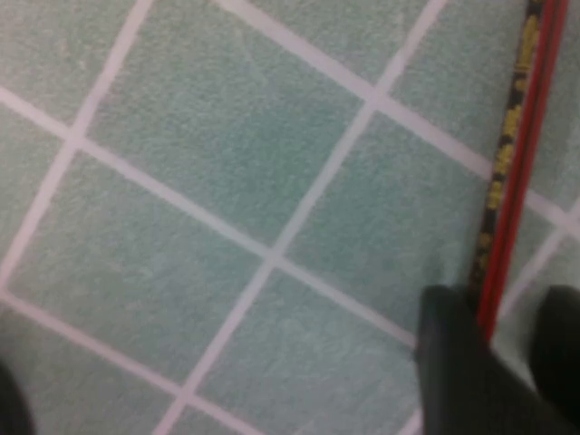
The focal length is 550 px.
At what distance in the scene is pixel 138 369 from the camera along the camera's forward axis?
0.125m

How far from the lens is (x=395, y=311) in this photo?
0.119 metres

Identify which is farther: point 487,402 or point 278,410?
point 278,410

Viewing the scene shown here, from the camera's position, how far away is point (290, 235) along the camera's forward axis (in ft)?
0.378

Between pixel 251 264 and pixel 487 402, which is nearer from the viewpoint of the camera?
pixel 487 402

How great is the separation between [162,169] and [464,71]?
0.062 meters

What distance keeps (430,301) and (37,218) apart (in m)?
0.082

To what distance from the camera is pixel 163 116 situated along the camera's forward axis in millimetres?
110

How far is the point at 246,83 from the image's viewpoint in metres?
0.108

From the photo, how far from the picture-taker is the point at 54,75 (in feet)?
0.356

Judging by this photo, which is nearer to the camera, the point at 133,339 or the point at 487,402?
the point at 487,402

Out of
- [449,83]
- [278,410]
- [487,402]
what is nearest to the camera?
[487,402]

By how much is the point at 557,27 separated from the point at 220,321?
8.9 centimetres

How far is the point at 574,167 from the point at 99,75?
9.5 cm

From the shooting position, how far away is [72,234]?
11.7cm

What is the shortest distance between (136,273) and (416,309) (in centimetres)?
6.1

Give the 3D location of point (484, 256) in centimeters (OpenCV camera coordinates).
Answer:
(4.1, 0.7, 11.3)

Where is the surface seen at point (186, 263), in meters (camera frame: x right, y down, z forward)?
(-0.021, 0.009, 0.118)

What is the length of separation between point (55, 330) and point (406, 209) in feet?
0.266

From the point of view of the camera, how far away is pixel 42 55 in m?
0.108

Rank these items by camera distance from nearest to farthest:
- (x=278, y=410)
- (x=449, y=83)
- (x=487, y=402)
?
(x=487, y=402) < (x=449, y=83) < (x=278, y=410)

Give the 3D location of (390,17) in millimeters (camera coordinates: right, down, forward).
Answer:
(20, -39, 104)

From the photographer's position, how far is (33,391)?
0.127 meters
